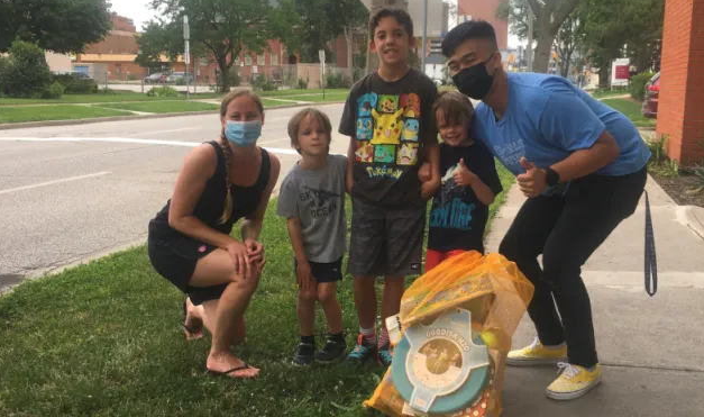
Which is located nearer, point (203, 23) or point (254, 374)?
point (254, 374)

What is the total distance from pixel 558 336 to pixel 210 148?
1946mm

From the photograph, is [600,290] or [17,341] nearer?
[17,341]

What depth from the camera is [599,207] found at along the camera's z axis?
117 inches

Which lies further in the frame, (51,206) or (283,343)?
(51,206)

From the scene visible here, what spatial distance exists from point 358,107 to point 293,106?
28.1m

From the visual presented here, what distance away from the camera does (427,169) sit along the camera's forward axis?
3286 millimetres

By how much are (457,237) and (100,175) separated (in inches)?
318

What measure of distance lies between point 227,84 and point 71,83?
11093 millimetres

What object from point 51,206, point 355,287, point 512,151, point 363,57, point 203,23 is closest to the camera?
point 512,151

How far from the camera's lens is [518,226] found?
130 inches

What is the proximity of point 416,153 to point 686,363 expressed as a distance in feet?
5.54

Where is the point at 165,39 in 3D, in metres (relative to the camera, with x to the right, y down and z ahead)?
(-12.26, -11.09, 46.11)

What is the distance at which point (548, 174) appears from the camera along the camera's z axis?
2730 mm

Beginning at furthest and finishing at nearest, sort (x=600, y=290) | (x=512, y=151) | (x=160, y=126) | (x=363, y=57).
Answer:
(x=363, y=57), (x=160, y=126), (x=600, y=290), (x=512, y=151)

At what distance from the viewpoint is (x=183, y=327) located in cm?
396

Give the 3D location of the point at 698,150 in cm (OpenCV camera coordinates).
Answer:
(451, -76, 895)

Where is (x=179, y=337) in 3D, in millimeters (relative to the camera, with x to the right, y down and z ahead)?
(-935, 698, 3802)

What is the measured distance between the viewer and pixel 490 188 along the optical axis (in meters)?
3.29

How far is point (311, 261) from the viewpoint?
3477mm

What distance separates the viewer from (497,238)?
19.4 ft

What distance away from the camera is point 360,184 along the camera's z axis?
339 cm

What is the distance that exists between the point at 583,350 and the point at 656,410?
14.8 inches
